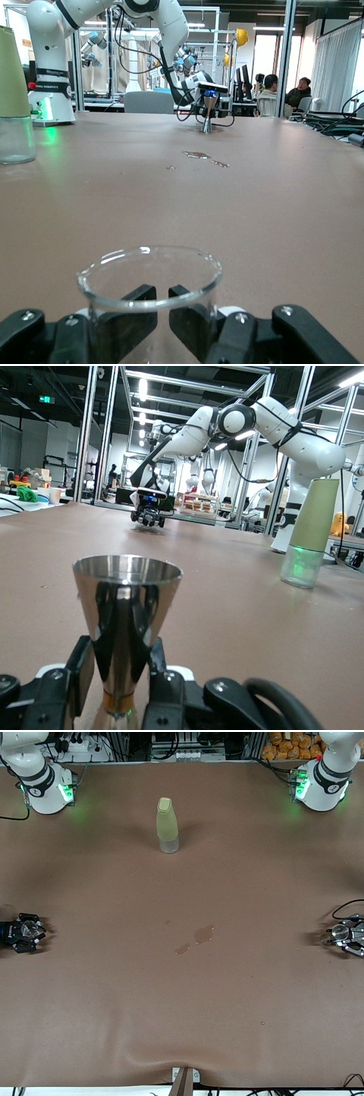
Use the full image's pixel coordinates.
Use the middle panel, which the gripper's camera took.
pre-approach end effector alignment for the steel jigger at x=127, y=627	right: 0.2 in, then up: 1.5 in
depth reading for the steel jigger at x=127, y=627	4.3 in
